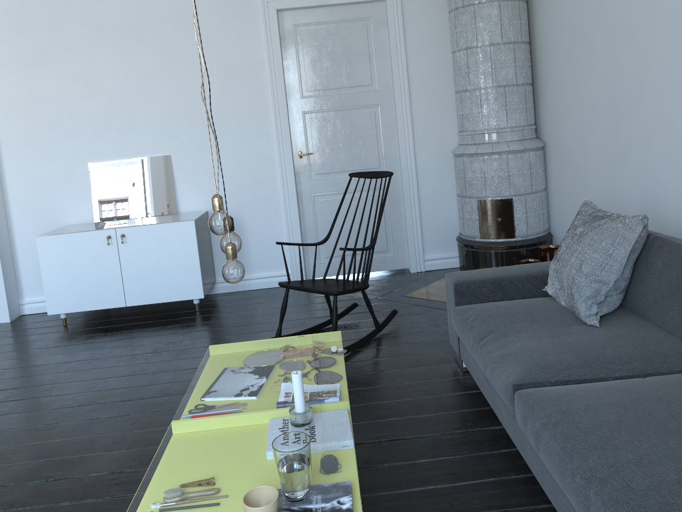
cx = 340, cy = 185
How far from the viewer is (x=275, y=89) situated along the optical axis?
4.94 metres

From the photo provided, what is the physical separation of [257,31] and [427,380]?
126 inches

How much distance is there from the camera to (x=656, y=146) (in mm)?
3082

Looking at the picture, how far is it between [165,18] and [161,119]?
84 cm

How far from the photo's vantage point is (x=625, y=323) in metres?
2.46

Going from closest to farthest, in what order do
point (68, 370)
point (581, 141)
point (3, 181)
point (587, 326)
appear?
1. point (587, 326)
2. point (68, 370)
3. point (581, 141)
4. point (3, 181)

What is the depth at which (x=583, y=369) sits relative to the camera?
2111 millimetres

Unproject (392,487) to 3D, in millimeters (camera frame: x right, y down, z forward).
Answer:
(189, 1101, 2147)

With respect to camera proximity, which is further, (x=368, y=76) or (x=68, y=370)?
(x=368, y=76)

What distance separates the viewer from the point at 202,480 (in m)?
8.64

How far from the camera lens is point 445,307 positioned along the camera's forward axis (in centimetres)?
411

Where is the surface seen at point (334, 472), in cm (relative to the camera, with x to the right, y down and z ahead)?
(-12, 482, 988)

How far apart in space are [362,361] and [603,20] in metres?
2.45

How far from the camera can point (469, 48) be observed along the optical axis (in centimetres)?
446

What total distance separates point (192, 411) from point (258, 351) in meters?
1.25

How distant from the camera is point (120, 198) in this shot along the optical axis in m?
4.97

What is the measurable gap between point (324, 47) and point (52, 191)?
8.56 feet

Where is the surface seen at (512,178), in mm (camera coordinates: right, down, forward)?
(1292, -58, 4417)

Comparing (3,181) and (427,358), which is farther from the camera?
(3,181)

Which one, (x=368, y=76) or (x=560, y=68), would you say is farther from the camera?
(x=368, y=76)

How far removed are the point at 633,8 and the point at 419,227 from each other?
8.24 ft

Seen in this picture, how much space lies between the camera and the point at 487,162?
4.45 metres

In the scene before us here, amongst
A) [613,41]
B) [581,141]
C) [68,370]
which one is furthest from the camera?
[581,141]
